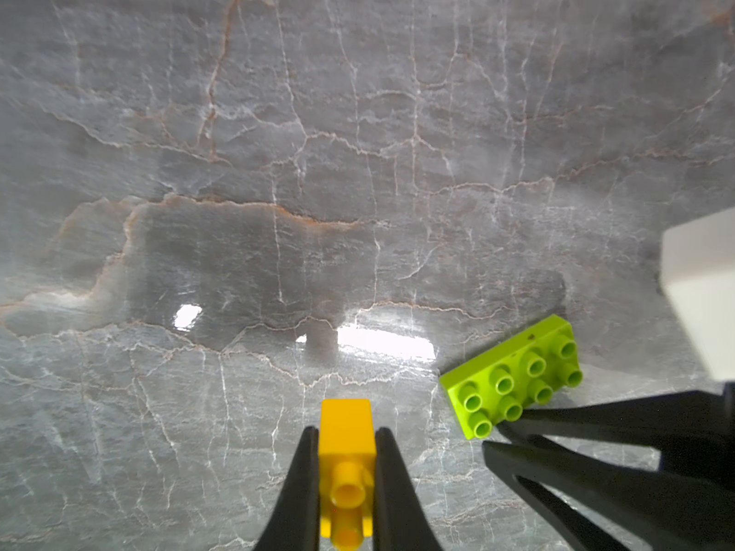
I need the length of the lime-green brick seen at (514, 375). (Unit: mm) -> 64
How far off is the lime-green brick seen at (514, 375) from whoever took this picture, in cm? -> 14.2
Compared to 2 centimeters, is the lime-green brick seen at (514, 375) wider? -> yes
